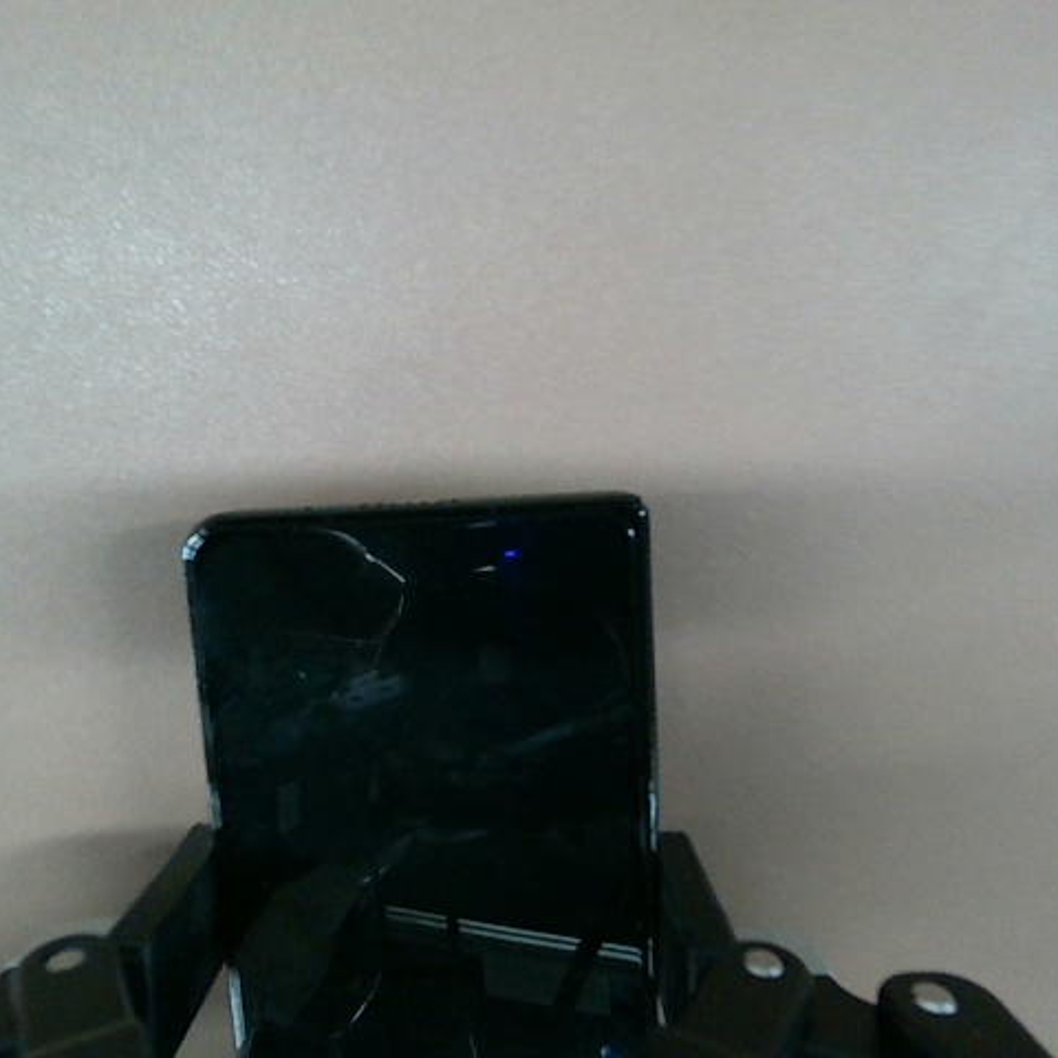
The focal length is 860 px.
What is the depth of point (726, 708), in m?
0.172
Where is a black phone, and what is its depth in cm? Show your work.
Position in the image: (426, 673)
Opposite edges: (209, 790), (654, 774)
Apparent span = sqrt((654 - 209)^2 + (790 - 774)^2) = 445 px
Physical span: about 6.9 cm
Depth = focal length * physical span / apparent span = 860 * 6.9 / 445 = 13.3 cm
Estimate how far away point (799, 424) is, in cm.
16.6
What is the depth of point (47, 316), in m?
0.141
